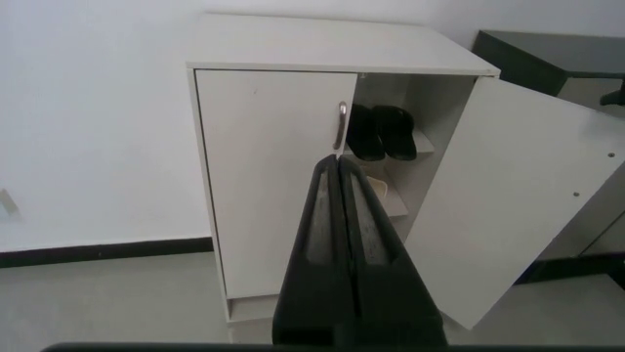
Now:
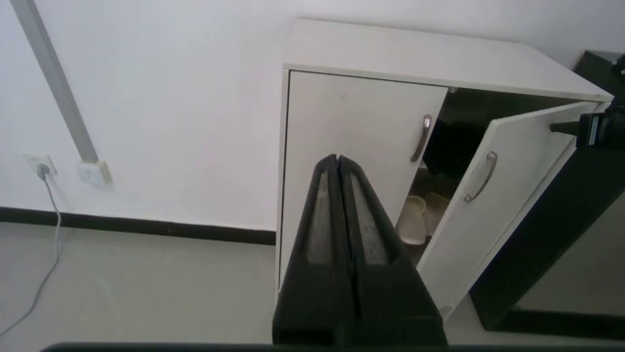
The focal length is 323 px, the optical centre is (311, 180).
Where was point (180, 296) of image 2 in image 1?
[119, 323]
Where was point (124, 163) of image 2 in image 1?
[30, 188]
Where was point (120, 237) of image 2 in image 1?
[39, 270]
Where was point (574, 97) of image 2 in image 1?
[470, 73]
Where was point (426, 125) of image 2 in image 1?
[342, 112]
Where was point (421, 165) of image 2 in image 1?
[345, 152]
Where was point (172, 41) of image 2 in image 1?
[64, 46]
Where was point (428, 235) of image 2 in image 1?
hidden
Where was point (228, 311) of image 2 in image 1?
[176, 328]
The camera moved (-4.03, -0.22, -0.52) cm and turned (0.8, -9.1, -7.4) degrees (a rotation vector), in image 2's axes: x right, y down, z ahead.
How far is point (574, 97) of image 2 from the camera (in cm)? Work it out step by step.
Same point in image 1: (470, 73)
Lens distortion: small
Without the rotation = (470, 73) rotated by (-0.8, 9.1, 7.4) degrees = (553, 94)
Disparity in x = 553 − 574 = -21 px
Pixels from centre = 553 − 311 = 242 px
Depth = (focal length × move right − pixels from centre × move ahead) / disparity = (323 × (-4.03) − 242 × (-0.52)) / (-21) = (-1301.69 − (-125.84)) / (-21) = -1175.85 / (-21) = 56.0 cm
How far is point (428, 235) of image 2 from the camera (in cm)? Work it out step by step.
Same point in image 1: hidden, so can't triangulate
Depth by eye ≈ 86.6 cm
